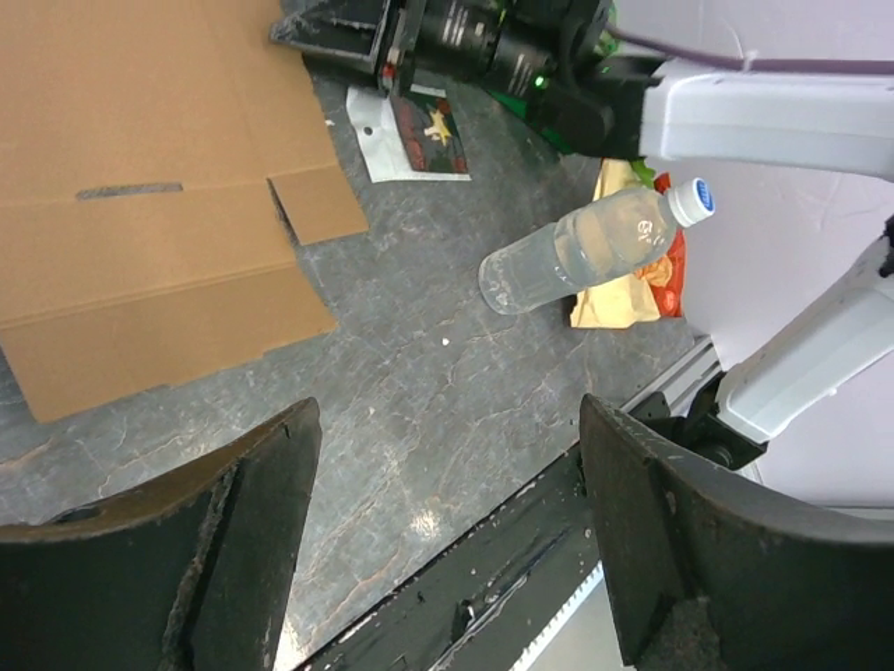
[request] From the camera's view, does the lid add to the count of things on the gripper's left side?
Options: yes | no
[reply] no
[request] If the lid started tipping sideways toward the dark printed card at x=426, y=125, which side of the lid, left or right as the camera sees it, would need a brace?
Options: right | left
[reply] left
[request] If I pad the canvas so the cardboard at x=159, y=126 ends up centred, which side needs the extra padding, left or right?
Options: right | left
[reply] left
